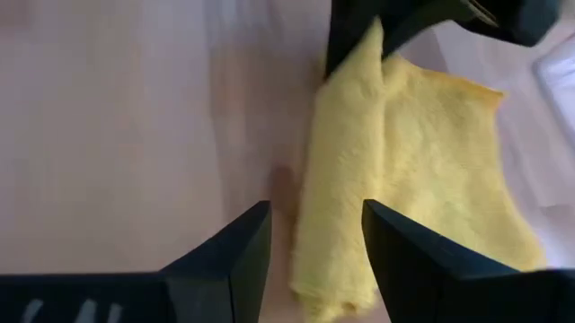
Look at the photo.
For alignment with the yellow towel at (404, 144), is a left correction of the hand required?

no

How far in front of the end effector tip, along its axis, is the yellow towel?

roughly 0.096 m

